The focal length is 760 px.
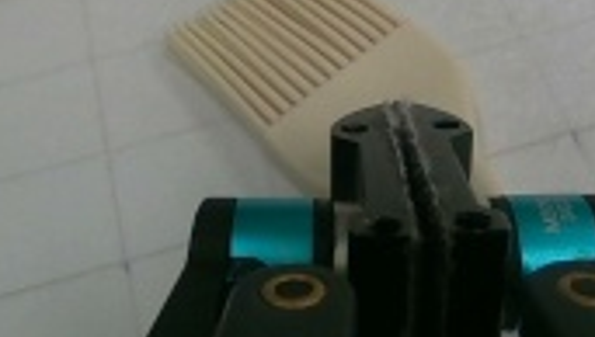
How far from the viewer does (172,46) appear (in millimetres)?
133

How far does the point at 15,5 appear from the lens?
0.141 m

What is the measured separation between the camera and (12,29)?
5.43 inches

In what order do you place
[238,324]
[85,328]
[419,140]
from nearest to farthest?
[238,324], [419,140], [85,328]

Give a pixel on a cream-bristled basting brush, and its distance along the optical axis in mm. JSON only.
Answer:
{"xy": [328, 57], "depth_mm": 125}

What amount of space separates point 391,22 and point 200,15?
3.4 cm

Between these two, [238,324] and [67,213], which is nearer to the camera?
[238,324]

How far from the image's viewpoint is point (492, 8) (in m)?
0.130

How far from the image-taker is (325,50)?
128 millimetres

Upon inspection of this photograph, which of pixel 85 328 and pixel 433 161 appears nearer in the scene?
pixel 433 161

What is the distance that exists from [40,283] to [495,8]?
0.087 meters

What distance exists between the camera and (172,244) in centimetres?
11.5

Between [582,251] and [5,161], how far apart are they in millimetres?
92

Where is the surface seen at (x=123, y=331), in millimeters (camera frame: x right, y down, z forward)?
(-25, 23, 110)

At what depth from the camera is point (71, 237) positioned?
117 millimetres

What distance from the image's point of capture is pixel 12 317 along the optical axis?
0.368 feet

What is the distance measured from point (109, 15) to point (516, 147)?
75mm

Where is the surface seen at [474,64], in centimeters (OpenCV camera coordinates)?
(3.0, -1.8, 12.5)
